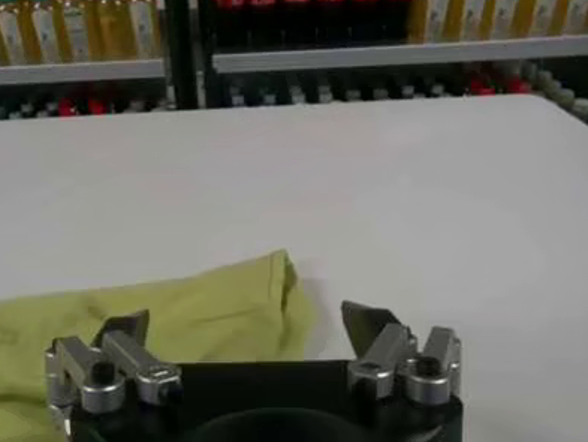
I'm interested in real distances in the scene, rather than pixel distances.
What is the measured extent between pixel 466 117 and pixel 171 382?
1.744 feet

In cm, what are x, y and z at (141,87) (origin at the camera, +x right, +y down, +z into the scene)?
(-40.3, -35.1, 126.4)

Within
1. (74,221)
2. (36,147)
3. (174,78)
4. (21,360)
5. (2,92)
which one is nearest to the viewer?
(21,360)

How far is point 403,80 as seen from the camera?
4.330 feet

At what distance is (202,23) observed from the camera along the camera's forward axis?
1013 millimetres

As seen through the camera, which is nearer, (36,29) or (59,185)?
(59,185)

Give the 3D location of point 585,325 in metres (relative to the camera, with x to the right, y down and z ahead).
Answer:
(0.182, 0.066, 0.335)

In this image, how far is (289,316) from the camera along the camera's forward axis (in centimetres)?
31.6

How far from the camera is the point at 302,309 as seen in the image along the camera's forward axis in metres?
0.322

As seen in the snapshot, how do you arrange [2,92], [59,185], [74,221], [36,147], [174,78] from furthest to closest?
[2,92] > [174,78] > [36,147] > [59,185] > [74,221]

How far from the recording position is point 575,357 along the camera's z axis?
31.4cm

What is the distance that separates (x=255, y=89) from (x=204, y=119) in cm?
74.2

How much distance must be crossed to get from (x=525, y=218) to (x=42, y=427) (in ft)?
1.273

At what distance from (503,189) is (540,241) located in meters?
0.077

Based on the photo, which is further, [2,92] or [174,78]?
[2,92]

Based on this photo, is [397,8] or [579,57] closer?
[397,8]

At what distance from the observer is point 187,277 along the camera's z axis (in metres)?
0.345

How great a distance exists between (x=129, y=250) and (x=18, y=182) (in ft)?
0.588

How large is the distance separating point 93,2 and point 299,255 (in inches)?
35.54

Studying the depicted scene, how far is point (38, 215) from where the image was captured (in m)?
0.425

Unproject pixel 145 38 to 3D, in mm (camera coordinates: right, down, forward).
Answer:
(-321, -395, 1035)

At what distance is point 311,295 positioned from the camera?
1.152 feet

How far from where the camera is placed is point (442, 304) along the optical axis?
346 millimetres
